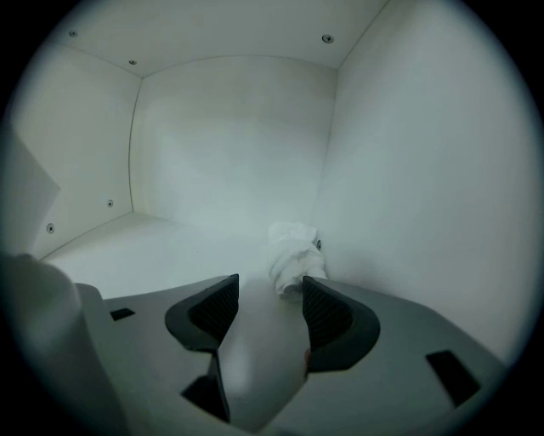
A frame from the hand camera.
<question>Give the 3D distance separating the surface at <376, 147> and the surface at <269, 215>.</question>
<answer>Looks like 165 millimeters.</answer>
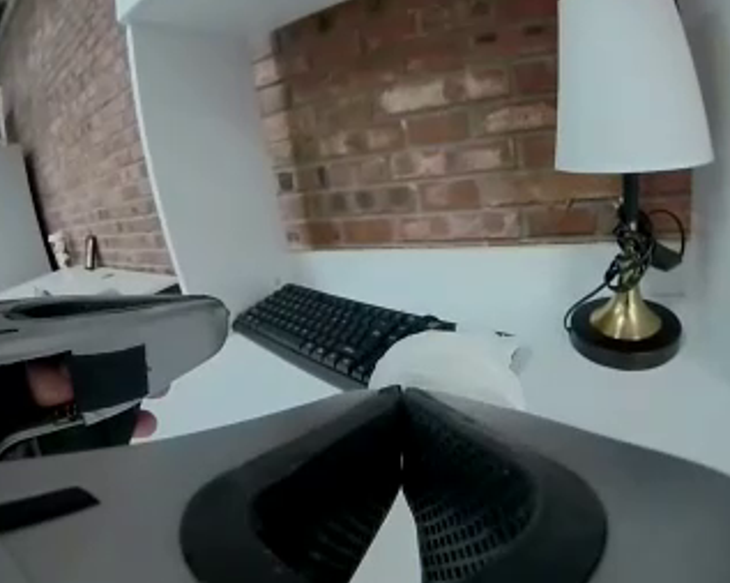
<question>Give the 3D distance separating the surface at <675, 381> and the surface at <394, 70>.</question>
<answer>Looks like 592 millimeters.</answer>
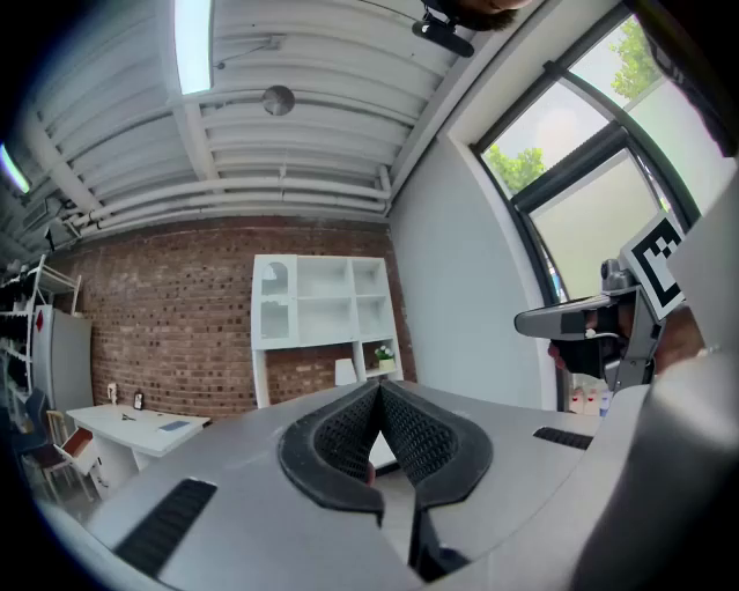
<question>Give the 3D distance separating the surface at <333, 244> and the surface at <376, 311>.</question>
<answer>Looks like 793 millimeters.</answer>
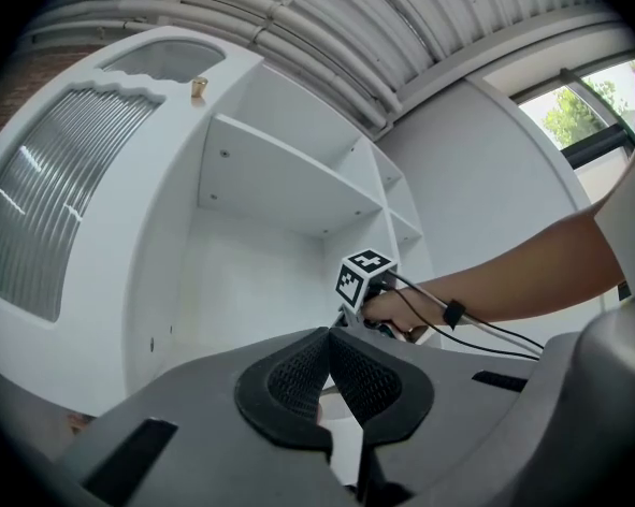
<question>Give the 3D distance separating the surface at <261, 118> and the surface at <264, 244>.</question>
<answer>Looks like 395 millimeters.</answer>
